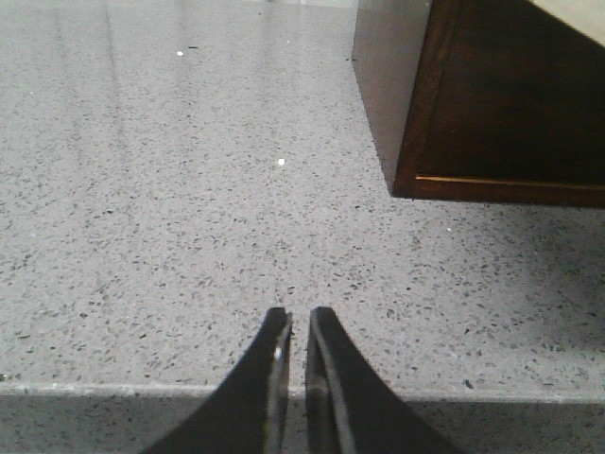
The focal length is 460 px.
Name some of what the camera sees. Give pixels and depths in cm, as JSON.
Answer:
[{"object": "drawer", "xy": [501, 104], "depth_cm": 22.7}]

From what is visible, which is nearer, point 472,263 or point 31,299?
point 31,299

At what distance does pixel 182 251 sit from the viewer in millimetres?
208

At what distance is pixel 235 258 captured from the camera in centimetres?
20.7

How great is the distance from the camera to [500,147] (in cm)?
24.0

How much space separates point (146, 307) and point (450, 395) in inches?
4.52

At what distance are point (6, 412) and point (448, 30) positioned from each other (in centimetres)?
22.3

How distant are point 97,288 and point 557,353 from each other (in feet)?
0.58

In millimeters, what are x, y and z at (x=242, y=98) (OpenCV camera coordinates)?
(-46, -84, 358)

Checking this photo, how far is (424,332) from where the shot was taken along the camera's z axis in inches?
7.05

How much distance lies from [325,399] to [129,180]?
0.20 metres

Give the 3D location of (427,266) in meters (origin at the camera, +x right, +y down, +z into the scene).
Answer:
(0.056, 0.026, 0.211)

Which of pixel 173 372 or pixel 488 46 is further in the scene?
pixel 488 46

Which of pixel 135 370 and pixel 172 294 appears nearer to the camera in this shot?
pixel 135 370

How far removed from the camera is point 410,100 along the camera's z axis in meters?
0.23

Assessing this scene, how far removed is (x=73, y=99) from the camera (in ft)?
1.10

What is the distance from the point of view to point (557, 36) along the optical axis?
0.687 feet

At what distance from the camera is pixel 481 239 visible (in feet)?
0.76
